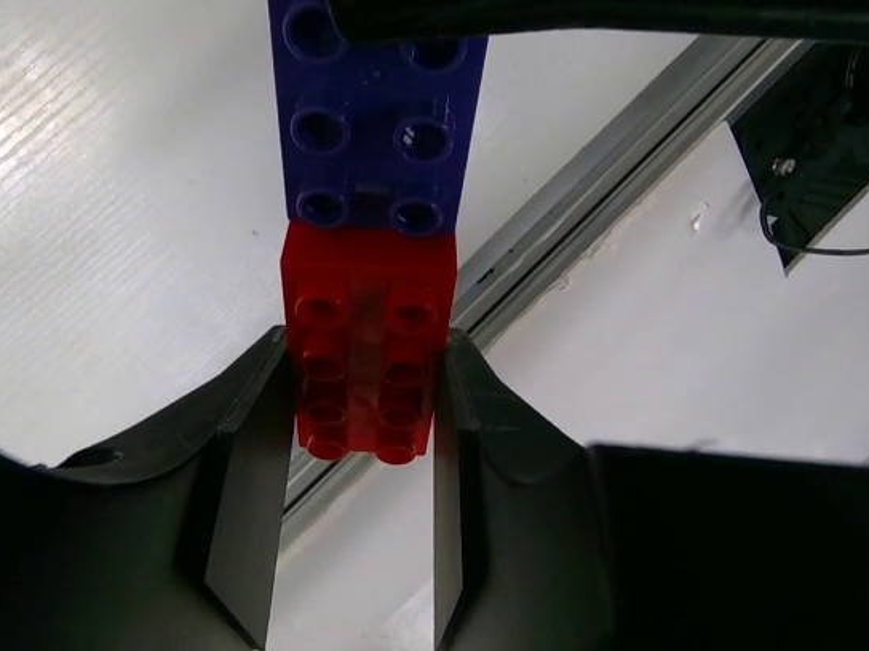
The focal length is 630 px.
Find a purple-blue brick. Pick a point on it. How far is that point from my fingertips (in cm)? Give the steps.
Where the fingertips would meet: at (354, 344), depth ~ 14.9 cm
Purple-blue brick: at (374, 117), depth ~ 10.0 cm
Forward = object depth - fingertip depth = 10.0 - 14.9 = -4.9 cm
Right of the fingertips ~ 0.5 cm
Down from the fingertips ~ -4.2 cm
Distance = sqrt(forward**2 + right**2 + down**2) = sqrt((-4.9)**2 + 0.5**2 + (-4.2)**2) = 6.5 cm
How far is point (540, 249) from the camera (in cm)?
33.0
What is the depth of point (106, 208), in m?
0.247
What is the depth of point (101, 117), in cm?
23.7
